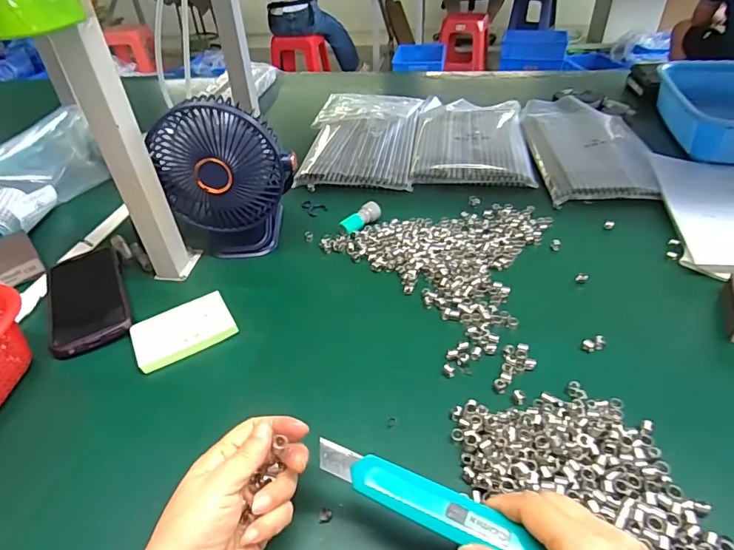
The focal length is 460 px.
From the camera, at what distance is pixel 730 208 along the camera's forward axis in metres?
0.60

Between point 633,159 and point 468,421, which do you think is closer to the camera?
point 468,421

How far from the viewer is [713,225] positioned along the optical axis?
0.57 metres

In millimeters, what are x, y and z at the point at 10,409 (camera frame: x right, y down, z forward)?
(-324, 122, 422)

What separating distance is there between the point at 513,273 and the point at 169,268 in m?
0.40

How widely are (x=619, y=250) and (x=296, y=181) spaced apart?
0.46 metres

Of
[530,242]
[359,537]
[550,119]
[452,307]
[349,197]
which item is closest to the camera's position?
[359,537]

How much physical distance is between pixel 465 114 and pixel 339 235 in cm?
43.1

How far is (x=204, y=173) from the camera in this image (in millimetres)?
495

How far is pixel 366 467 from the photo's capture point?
0.953 ft

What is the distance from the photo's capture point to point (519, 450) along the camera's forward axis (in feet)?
1.15

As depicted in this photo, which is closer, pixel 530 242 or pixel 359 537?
pixel 359 537

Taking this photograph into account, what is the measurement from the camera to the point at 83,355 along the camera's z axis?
1.528 ft

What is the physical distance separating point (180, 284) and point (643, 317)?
51.9cm

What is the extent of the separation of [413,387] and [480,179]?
0.39m

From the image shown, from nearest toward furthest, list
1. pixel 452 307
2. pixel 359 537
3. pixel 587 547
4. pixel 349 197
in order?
1. pixel 587 547
2. pixel 359 537
3. pixel 452 307
4. pixel 349 197

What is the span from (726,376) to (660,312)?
0.275 ft

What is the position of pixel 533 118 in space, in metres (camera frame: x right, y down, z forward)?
(0.305, -0.287, 0.850)

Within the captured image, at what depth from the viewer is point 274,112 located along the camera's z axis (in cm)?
117.6

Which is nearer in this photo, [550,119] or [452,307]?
[452,307]

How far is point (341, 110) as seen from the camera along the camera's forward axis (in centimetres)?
88.3

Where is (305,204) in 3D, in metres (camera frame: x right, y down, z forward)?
(-0.089, -0.103, 0.676)

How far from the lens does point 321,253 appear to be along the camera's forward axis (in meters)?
0.58
